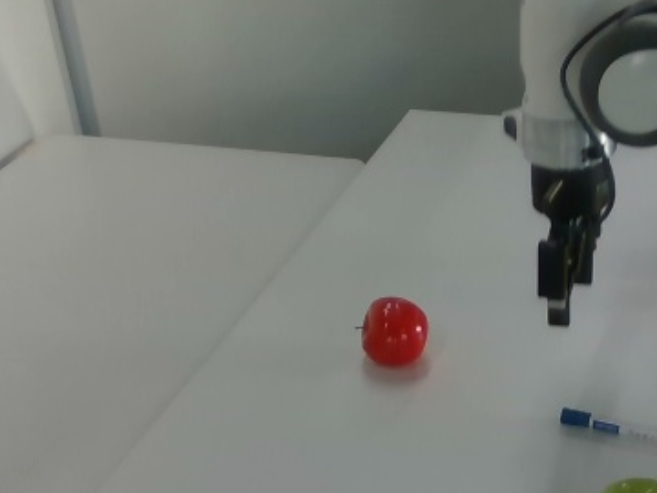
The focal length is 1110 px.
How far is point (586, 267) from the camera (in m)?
1.178
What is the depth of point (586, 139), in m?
1.015
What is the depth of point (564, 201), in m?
1.058
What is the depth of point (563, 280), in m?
1.068
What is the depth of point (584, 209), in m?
1.061
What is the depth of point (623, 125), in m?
0.898
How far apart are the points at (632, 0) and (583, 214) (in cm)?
19.9
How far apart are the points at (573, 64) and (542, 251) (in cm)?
17.4
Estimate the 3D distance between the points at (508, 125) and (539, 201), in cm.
8.9
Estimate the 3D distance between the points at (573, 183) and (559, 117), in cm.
6.6
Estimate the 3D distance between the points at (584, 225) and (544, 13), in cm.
23.0
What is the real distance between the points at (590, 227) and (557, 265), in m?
0.078
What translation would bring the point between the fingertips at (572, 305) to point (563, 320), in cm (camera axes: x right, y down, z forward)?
-1.9, 1.9, -5.0
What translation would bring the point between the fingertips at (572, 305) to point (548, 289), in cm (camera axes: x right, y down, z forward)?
-3.8, -0.9, -7.5
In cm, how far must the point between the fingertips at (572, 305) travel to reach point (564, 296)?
8.7
